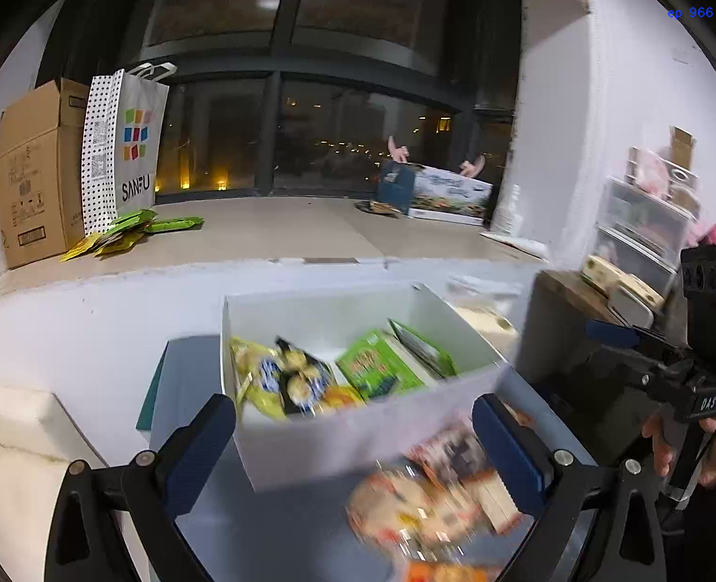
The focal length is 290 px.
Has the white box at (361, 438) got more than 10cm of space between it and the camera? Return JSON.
{"value": true}
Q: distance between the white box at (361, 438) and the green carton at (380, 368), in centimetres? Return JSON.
{"value_cm": 14.6}
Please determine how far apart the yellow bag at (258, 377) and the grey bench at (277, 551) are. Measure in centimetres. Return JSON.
{"value_cm": 18.7}
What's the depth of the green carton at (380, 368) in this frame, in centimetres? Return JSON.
{"value_cm": 37.3}
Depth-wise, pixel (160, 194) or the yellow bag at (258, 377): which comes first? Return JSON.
{"value": "yellow bag at (258, 377)"}
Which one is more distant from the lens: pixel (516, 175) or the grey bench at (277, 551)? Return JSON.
{"value": "pixel (516, 175)"}
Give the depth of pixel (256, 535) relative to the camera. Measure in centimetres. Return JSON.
{"value_cm": 18.3}
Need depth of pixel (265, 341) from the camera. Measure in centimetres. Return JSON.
{"value_cm": 38.2}
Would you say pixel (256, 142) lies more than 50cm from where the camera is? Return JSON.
{"value": true}
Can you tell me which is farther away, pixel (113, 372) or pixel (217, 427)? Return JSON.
{"value": "pixel (113, 372)"}
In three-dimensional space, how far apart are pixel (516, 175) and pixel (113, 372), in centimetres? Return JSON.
{"value_cm": 116.5}
